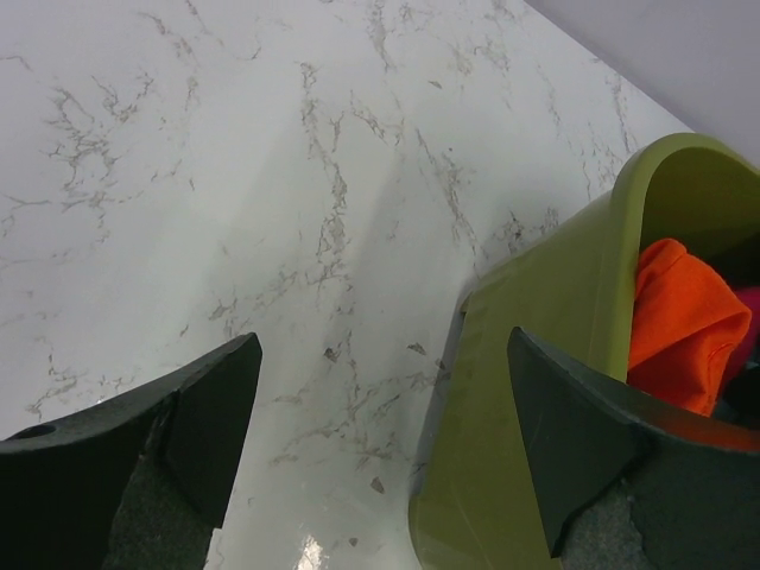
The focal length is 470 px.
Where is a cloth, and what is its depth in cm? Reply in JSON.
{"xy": [690, 320], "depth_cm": 16.6}
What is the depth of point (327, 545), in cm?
26.4
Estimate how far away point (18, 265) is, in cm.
24.0
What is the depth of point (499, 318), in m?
0.26
